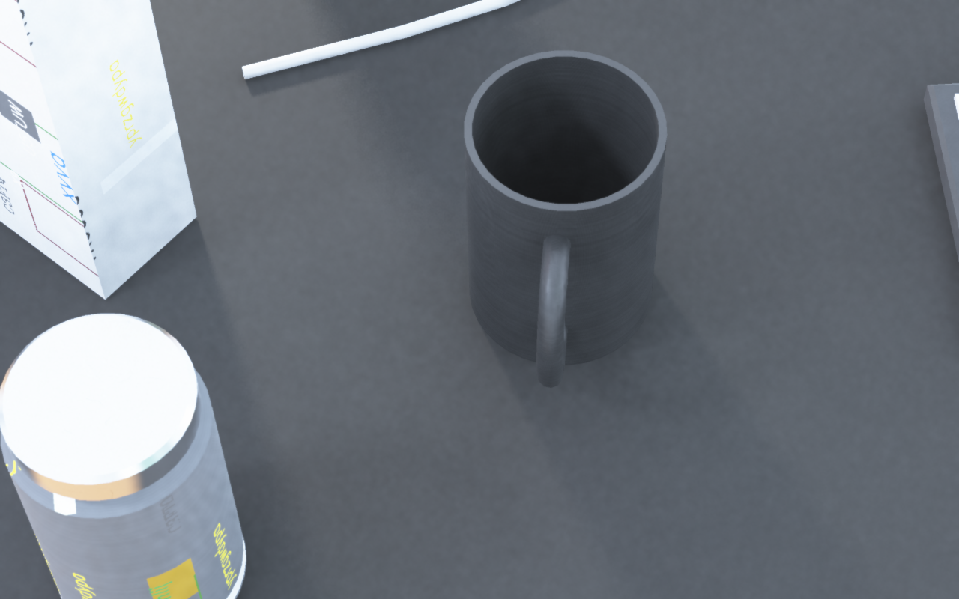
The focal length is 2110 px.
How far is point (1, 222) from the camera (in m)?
0.891
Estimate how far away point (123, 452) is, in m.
0.677
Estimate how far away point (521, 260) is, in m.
0.792
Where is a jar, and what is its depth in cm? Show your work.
Position in the image: (120, 463)
Opposite edges: (17, 491), (219, 443)
Size in pixels = √((219 - 17)² + (491 - 443)²) = 208 px
Actual size ≈ 6.8 cm
Distance = focal length · actual size / size in pixels = 2110 · 6.8 / 208 = 69.0 cm
